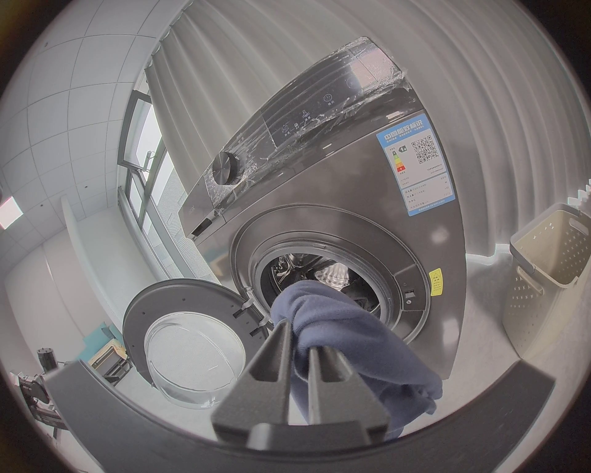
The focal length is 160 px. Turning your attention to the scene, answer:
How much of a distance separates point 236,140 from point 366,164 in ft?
0.681

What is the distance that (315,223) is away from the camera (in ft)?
0.811

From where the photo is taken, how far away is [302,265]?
696 mm

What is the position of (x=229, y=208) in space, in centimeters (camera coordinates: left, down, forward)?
(13.0, -5.4, 29.9)

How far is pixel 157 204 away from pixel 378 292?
2927 millimetres

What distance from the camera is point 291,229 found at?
0.274 m

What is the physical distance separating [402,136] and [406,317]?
29.9cm

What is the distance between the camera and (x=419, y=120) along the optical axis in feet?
0.414

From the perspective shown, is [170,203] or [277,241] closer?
[277,241]

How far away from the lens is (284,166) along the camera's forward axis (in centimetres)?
21.6

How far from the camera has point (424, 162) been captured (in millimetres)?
145

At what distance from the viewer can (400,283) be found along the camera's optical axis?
0.228 m

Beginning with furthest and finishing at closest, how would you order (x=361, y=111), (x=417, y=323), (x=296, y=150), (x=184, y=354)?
1. (x=184, y=354)
2. (x=417, y=323)
3. (x=296, y=150)
4. (x=361, y=111)

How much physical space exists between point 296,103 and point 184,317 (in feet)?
1.651

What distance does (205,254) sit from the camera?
43.0 centimetres

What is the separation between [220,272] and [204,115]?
0.999m

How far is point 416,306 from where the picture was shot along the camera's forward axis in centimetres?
22.7

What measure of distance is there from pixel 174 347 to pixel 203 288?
0.186 m

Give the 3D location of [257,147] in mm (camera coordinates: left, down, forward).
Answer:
(58, -134, 218)

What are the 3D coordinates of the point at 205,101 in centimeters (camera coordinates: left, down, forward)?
(56.4, -84.5, 72.7)

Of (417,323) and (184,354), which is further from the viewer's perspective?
(184,354)

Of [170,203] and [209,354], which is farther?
[170,203]

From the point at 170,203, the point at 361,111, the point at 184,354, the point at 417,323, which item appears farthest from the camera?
the point at 170,203
